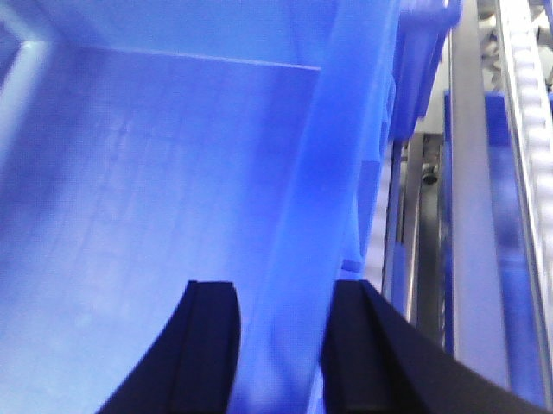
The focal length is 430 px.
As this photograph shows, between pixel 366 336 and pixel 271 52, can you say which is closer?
pixel 366 336

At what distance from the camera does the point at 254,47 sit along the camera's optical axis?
287mm

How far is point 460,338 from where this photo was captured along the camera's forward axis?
0.32m

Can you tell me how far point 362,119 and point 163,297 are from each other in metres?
0.18

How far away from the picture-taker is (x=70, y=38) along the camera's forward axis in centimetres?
36.1

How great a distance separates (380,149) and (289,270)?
20.8 centimetres

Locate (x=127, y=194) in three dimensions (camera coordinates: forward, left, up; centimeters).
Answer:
(29.0, 10.1, -0.1)

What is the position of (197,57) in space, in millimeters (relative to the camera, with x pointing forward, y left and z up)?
(311, 57, 99)

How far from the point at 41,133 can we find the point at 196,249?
6.75 inches

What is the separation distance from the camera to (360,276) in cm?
32.0

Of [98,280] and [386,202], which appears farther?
[386,202]

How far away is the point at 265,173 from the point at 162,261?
91 millimetres

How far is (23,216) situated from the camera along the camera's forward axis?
0.32 meters

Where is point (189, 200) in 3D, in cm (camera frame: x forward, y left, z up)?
(27.5, 5.5, -0.5)

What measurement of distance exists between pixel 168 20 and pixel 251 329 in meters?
0.28

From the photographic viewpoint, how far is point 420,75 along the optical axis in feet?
1.16

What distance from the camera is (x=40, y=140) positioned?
0.33m

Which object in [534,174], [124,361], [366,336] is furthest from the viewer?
[534,174]

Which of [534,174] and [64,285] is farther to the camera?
[534,174]

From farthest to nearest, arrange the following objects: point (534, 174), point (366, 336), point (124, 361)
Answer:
point (534, 174) → point (124, 361) → point (366, 336)

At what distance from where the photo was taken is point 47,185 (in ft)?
1.03

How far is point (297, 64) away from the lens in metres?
0.32

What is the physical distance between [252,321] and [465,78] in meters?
0.47
